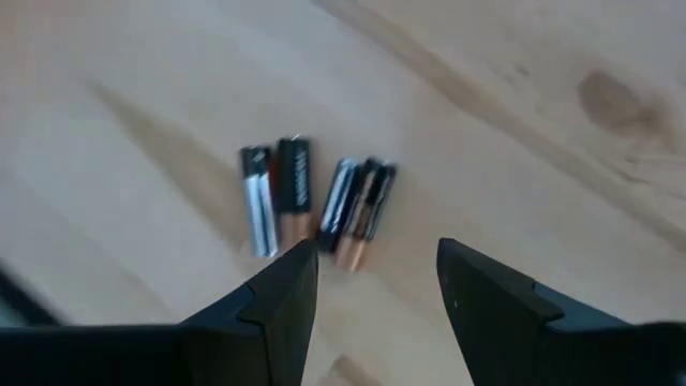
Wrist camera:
Could you figure out which of point x=24, y=324 and point x=572, y=197 is farther away?
Answer:
point x=24, y=324
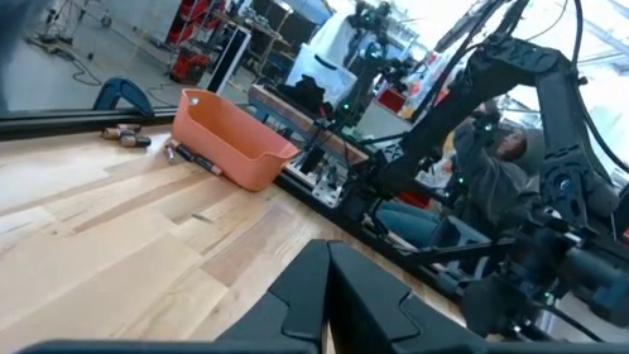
Could you figure out which of point x=292, y=304 and point x=24, y=238 is farther away?
Answer:
point x=24, y=238
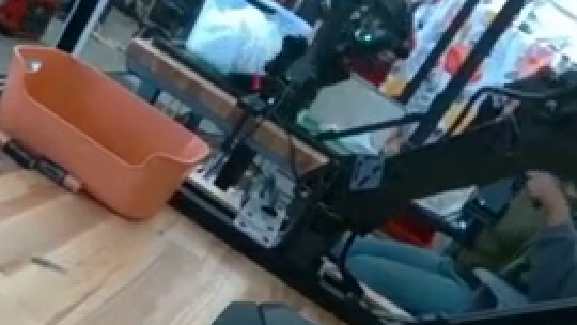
Could you figure out which of point x=43, y=311 and point x=462, y=180 is farther away?
Answer:
point x=462, y=180
